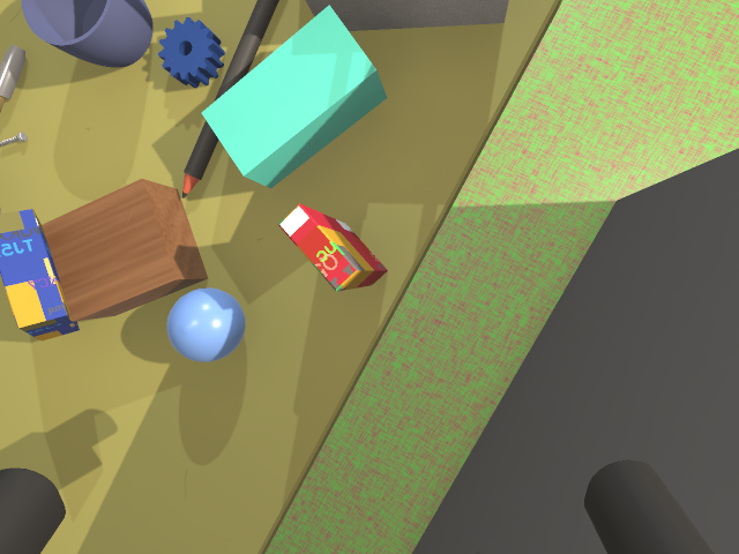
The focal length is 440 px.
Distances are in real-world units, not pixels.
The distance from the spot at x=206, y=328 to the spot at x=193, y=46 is 6.6 inches.
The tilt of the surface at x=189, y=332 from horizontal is 8°.
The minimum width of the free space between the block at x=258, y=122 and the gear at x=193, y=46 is 1.4 inches.
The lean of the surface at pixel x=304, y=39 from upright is 90°.
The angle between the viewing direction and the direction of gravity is 11°.
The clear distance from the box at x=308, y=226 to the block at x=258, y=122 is 1.8 inches.
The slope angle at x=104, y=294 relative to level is 0°.
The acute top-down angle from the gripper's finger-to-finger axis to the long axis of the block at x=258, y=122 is 34°.
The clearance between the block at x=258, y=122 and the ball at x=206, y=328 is 2.6 inches.
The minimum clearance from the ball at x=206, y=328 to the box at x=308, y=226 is 2.5 inches.
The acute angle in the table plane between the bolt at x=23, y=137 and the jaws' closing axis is 12°.
